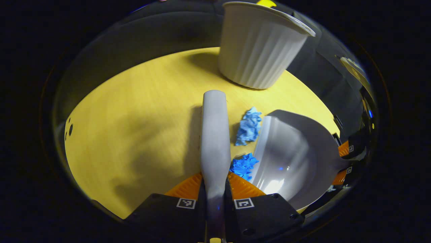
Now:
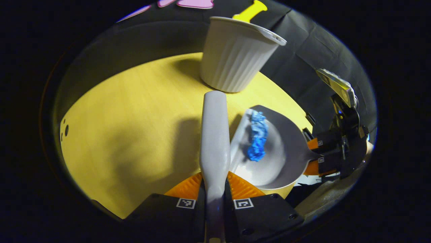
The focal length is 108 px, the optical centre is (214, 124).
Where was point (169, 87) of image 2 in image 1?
[182, 82]
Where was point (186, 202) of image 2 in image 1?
on the gripper
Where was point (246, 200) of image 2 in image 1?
on the gripper
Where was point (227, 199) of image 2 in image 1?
on the gripper
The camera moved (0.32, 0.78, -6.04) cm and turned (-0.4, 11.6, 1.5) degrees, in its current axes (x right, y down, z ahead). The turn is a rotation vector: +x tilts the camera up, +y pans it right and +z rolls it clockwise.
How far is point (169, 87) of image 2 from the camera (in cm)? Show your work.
Match in image 1: (182, 82)
Lens distortion: too large to triangulate
Depth by eye ≈ 26.5 cm
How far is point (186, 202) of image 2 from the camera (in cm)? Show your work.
Match in image 1: it moves with the camera, so can't triangulate
Depth by eye ≈ 6.1 cm
